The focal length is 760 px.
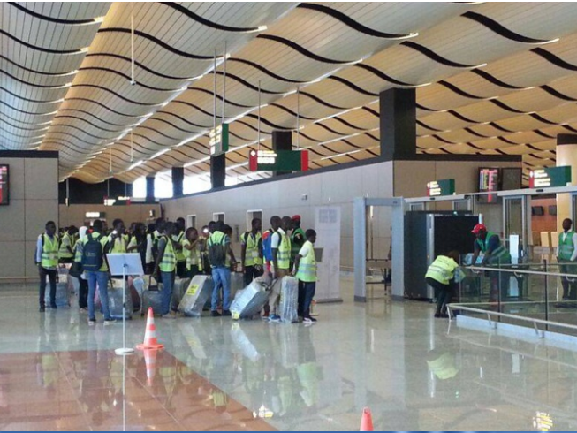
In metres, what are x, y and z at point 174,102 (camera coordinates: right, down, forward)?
(-4.33, -4.34, 28.90)

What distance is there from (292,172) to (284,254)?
19.7 m

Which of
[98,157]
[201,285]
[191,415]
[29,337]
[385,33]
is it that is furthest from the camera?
[98,157]

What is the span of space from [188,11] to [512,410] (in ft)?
36.3

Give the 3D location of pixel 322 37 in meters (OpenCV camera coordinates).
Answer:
(0.79, -4.11, 17.50)

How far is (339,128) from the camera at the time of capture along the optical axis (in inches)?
1377

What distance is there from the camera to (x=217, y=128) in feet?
63.8

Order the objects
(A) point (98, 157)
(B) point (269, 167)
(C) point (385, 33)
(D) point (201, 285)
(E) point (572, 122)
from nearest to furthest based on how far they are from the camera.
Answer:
(D) point (201, 285), (C) point (385, 33), (B) point (269, 167), (E) point (572, 122), (A) point (98, 157)

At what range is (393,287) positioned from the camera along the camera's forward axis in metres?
16.9

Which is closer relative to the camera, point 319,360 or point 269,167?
point 319,360

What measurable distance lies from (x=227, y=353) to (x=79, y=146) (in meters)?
35.1

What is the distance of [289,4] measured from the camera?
14.0 meters

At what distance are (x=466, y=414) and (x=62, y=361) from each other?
16.1 ft

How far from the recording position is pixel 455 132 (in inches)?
1370

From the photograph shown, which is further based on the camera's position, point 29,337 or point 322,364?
point 29,337

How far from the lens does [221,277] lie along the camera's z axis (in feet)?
44.1

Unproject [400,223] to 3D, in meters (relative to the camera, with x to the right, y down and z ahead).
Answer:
(2.45, 0.14, 16.61)

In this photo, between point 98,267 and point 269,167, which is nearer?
point 98,267

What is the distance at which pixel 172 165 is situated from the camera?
2012 inches

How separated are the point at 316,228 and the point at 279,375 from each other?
8215mm

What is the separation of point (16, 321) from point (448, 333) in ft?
23.9

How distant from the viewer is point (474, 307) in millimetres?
12307

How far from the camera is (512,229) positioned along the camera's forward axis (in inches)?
602
